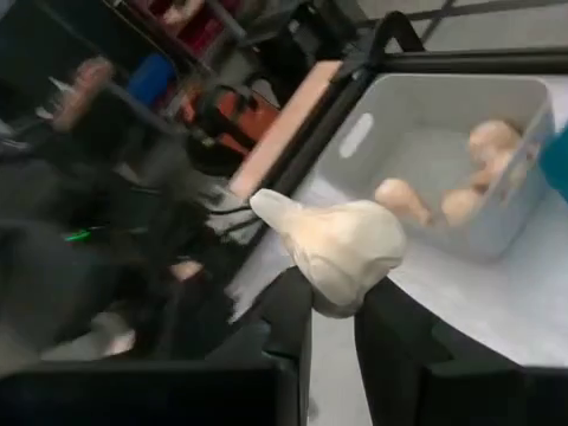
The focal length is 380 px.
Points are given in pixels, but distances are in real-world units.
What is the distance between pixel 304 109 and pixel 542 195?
0.411 meters

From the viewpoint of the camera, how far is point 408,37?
1.837ft

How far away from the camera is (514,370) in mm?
39

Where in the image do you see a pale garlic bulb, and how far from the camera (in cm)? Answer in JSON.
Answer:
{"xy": [328, 247], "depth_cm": 8.7}

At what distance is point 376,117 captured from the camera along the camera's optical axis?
1.415ft

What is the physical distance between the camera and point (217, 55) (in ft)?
10.662

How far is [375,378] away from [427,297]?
0.283 metres

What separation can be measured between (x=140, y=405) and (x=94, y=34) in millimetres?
3710

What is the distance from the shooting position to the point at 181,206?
19.45 inches

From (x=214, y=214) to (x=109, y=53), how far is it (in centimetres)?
314.4

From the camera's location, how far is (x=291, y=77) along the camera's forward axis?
1.976 meters

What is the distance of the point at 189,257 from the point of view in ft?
1.699

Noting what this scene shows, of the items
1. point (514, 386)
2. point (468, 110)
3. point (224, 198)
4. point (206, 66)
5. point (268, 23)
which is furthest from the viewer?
point (206, 66)

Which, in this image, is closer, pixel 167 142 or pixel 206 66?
pixel 167 142

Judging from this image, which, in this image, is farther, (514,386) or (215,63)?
(215,63)

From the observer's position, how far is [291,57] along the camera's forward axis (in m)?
1.885

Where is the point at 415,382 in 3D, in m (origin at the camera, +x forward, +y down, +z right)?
(0.062, 0.028, 0.022)

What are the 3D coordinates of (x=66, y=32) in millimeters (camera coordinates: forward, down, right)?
(3033, -1399, -1681)
